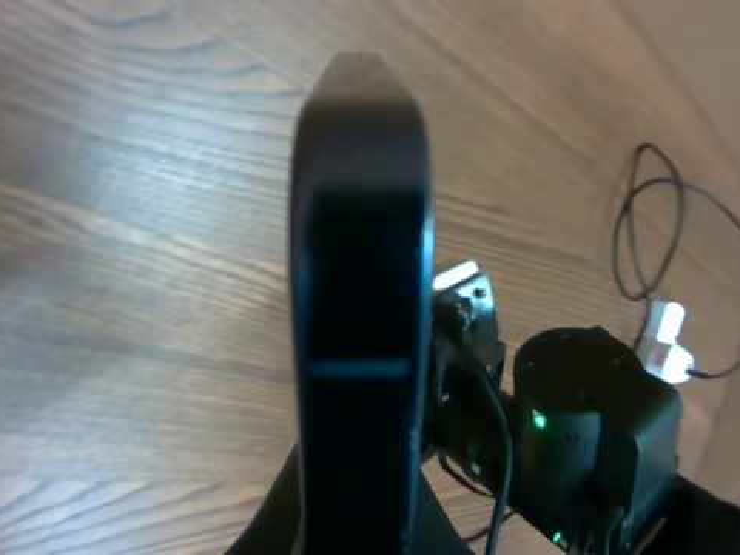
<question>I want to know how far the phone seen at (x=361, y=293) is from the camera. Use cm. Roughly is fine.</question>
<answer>5 centimeters</answer>
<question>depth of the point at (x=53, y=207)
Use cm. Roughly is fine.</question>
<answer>27 centimeters</answer>
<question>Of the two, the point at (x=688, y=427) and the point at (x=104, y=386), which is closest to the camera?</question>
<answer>The point at (x=104, y=386)</answer>
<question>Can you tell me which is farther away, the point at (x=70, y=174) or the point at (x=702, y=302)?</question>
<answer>The point at (x=702, y=302)</answer>
